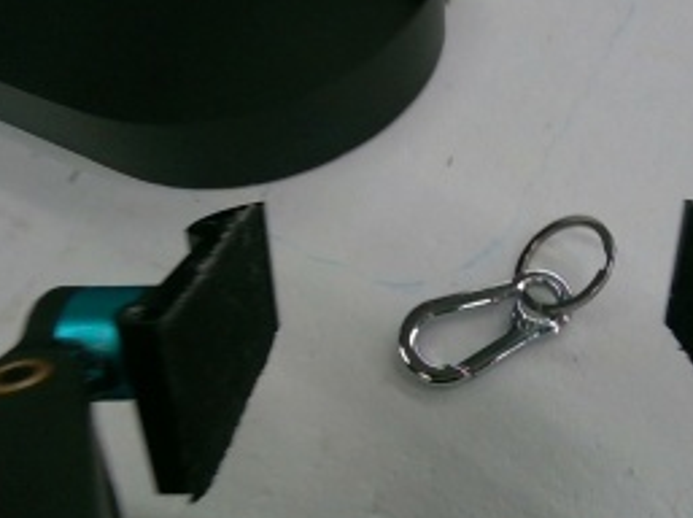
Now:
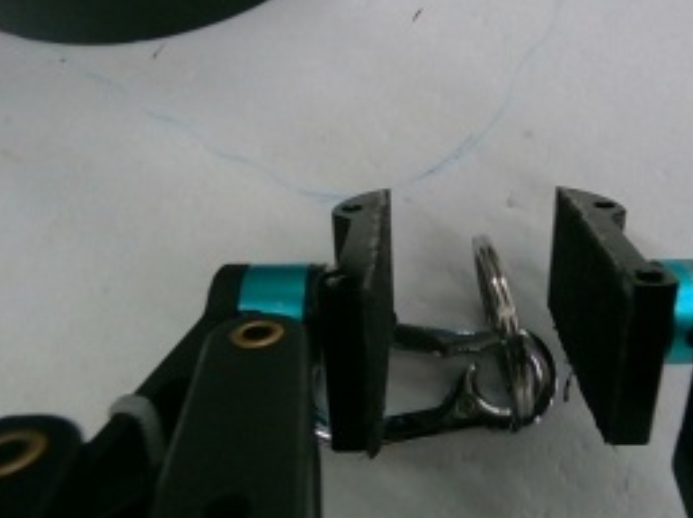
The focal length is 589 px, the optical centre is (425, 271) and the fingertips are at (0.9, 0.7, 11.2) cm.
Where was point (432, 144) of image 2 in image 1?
[468, 246]
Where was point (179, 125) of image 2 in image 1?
[284, 241]
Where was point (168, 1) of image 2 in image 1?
[277, 158]
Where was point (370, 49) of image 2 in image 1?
[419, 185]
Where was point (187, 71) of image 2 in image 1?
[288, 204]
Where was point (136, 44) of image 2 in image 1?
[249, 187]
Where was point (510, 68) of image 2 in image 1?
[518, 195]
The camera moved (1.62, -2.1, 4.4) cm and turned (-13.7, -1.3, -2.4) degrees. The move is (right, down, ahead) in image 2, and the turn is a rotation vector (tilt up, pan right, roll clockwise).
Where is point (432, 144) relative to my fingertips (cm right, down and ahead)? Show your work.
Same point in image 1: (468, 246)
Lens distortion: small
Without the rotation = (468, 246) rotated by (13.7, 1.3, 2.4) degrees = (488, 103)
Shift in x = 488 − 432 = 56 px
Pixels from centre = 488 − 425 = 63 px
Depth = (focal length × move right − pixels from centre × move ahead) ÷ shift = (589 × 1.62 − 63 × 4.4) ÷ 56 = (954.18 − 277.2) ÷ 56 = 676.98 ÷ 56 = 12.1 cm
Right of the camera = (x − centre x) × depth ÷ focal length = (432 − 425) × 12.1 ÷ 589 = 0.1 cm
Down from the camera = (y − centre y) × depth ÷ focal length = (144 − 271) × 12.1 ÷ 589 = -2.6 cm
Offset = (right, down, depth) − fingertips = (0.1, -2.6, 12.1) − (0.9, 0.7, 11.2) = (-0.8, -3.3, 0.9) cm
Would the fingertips close on that exact spot? no
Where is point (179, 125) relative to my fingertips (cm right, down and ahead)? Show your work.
Same point in image 1: (284, 241)
Lens distortion: small
Without the rotation = (284, 241) rotated by (13.7, 1.3, 2.4) degrees = (297, 90)
Shift in x = 297 − 179 = 118 px
Pixels from centre = 297 − 425 = -128 px
Depth = (focal length × move right − pixels from centre × move ahead) ÷ shift = (589 × 1.62 − (-128) × 4.4) ÷ 118 = (954.18 − (-563.2)) ÷ 118 = 1517.38 ÷ 118 = 12.9 cm
Right of the camera = (x − centre x) × depth ÷ focal length = (179 − 425) × 12.9 ÷ 589 = -5.4 cm
Down from the camera = (y − centre y) × depth ÷ focal length = (125 − 271) × 12.9 ÷ 589 = -3.2 cm
Offset = (right, down, depth) − fingertips = (-5.4, -3.2, 12.9) − (0.9, 0.7, 11.2) = (-6.3, -3.9, 1.7) cm
Would the fingertips close on that exact spot? no
